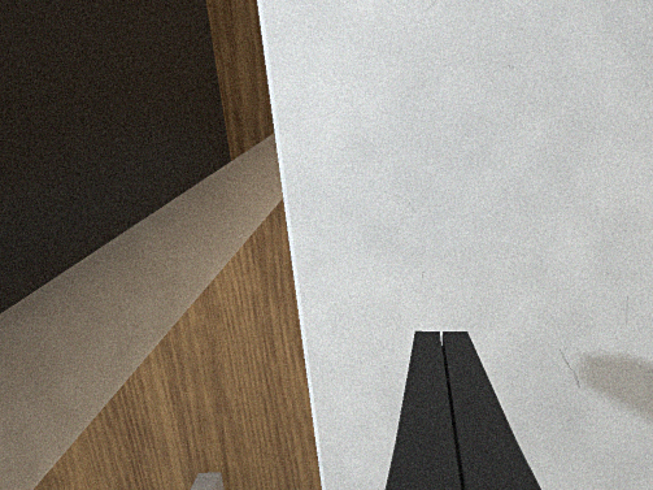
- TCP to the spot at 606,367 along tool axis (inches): 1.2
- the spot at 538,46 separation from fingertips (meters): 0.091
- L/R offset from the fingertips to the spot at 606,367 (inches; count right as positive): 2.3
